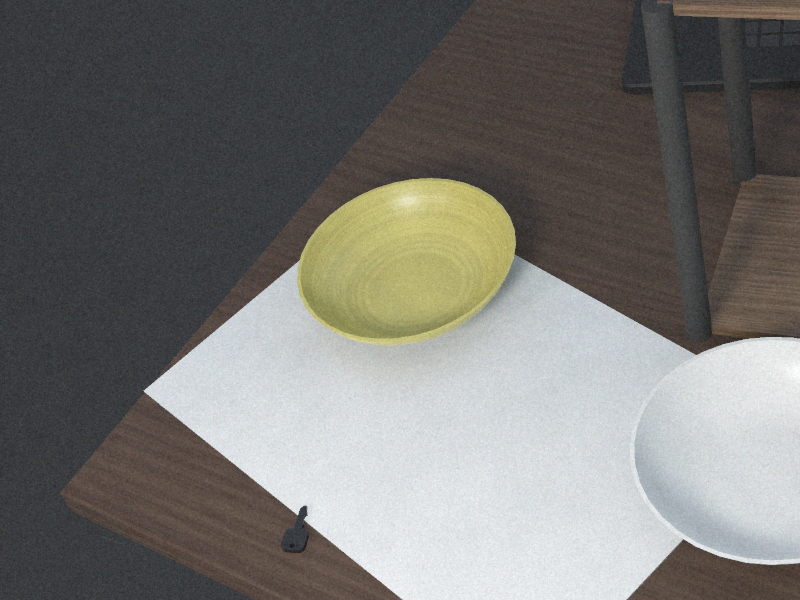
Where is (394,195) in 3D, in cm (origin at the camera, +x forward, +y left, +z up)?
(123.6, 0.5, 8.8)

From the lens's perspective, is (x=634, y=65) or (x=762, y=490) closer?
(x=762, y=490)

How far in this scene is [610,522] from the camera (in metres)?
1.009

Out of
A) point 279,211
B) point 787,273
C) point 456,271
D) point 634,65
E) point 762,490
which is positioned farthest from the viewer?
point 279,211

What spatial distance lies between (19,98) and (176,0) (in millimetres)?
377

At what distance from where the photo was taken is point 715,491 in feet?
3.284

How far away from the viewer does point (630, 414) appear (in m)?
1.067

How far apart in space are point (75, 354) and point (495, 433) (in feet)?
4.618

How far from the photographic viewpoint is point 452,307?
1.173 m

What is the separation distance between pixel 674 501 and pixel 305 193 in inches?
62.15

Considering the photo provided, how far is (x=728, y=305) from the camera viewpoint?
3.623ft

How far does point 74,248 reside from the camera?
253.9cm

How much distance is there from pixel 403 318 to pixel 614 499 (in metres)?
0.248

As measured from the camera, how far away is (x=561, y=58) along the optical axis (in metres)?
1.362

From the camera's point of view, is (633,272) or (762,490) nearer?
(762,490)

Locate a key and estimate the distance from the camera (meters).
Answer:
[296, 535], 1.058 meters

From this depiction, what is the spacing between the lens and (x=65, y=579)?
6.754 ft

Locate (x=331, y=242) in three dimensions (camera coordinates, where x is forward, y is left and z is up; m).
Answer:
(1.223, 0.057, 0.048)
